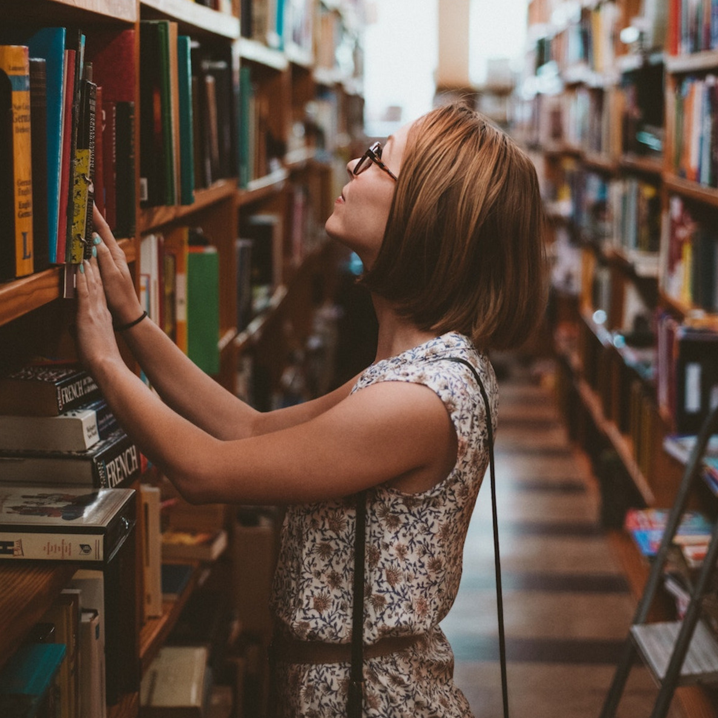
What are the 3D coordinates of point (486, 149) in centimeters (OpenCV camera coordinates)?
(17, -28, 124)

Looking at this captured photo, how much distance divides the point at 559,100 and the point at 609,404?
9.05 ft

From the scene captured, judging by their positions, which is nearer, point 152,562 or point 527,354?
point 152,562

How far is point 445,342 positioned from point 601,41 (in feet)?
12.7

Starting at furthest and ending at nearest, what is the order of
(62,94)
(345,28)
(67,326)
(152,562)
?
(345,28) > (152,562) > (67,326) > (62,94)

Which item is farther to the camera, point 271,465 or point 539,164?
point 539,164

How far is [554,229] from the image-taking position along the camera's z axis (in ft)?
23.4

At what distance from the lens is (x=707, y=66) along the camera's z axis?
9.12 feet

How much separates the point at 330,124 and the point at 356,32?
2.20 metres

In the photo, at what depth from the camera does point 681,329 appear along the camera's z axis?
249 cm

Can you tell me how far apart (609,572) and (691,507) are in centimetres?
90

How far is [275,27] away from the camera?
3.25 metres

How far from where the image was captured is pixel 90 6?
1.19 m

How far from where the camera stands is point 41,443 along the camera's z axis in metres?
1.23

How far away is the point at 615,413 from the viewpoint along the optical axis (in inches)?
162

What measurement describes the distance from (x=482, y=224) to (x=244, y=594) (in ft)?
5.67

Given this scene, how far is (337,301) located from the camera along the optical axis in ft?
20.0

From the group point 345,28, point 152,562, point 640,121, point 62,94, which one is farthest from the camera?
point 345,28

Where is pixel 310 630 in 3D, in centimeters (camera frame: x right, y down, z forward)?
(-6, 35, 121)

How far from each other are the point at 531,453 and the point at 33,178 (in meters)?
4.39

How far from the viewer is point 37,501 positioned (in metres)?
1.18

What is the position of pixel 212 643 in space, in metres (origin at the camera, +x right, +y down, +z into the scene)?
(-0.34, 0.67, 2.21)
